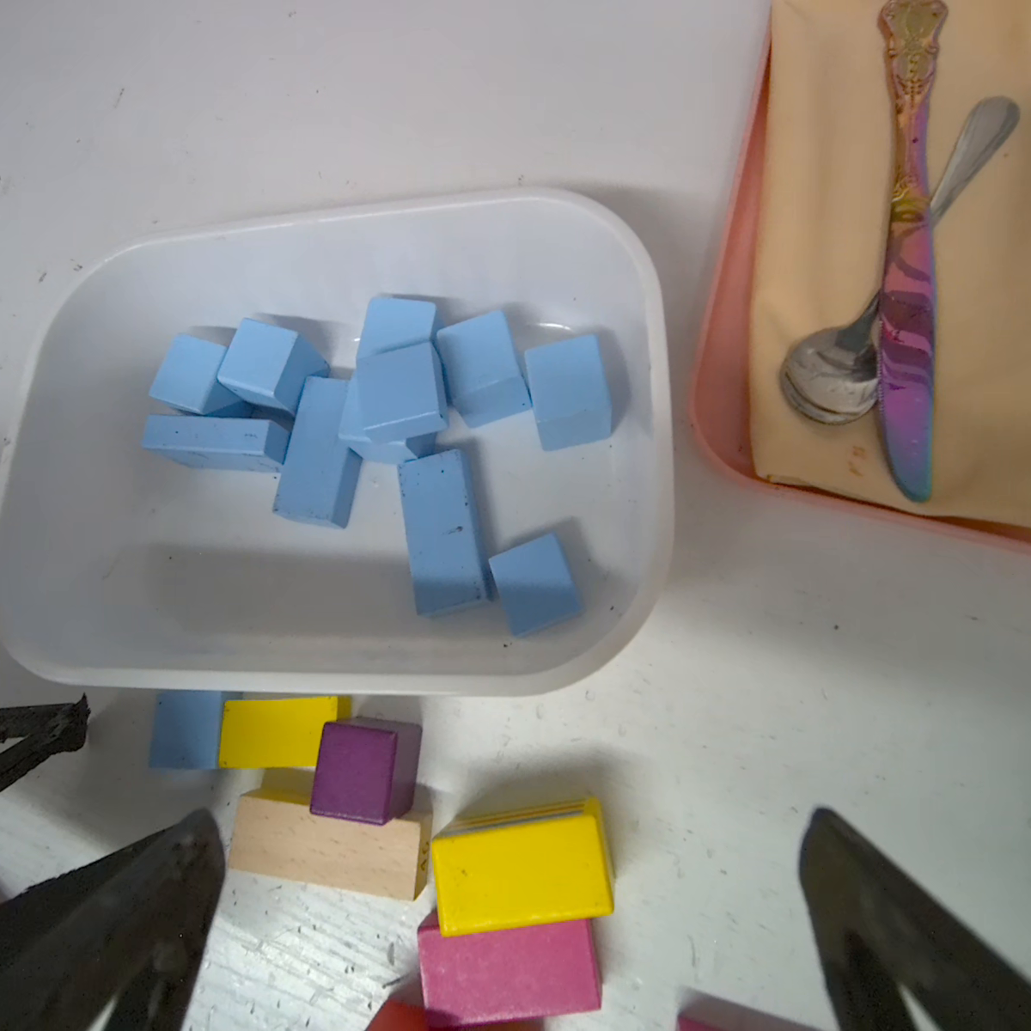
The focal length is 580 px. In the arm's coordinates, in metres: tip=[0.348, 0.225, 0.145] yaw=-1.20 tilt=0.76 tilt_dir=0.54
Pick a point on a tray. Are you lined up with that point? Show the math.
Tray: at (360, 684)
Going straight down, the gripper lands at: (569, 758)
Gap right in the picture ≈ -0.058 m
Gap up in the picture ≈ 0.025 m
Picture right, in the arm's axes = (cos(yaw), sin(yaw)) = (cos(-1.20), sin(-1.20)) = (0.362, -0.932)
Picture up, in the arm's axes = (-sin(yaw), cos(yaw)) = (0.932, 0.362)
Move = gap right × picture right + gap up × picture up = -0.058 × (0.362, -0.932) + 0.025 × (0.932, 0.362) = (0.002, 0.063) m
Target = tip + move = (0.348, 0.225) + (0.002, 0.063) = (0.350, 0.288) m
Distance to move = √(0.002² + 0.063²) = 0.063 m
Lined up (within 0.02 m)? 0.063 ≥ 0.02, so no
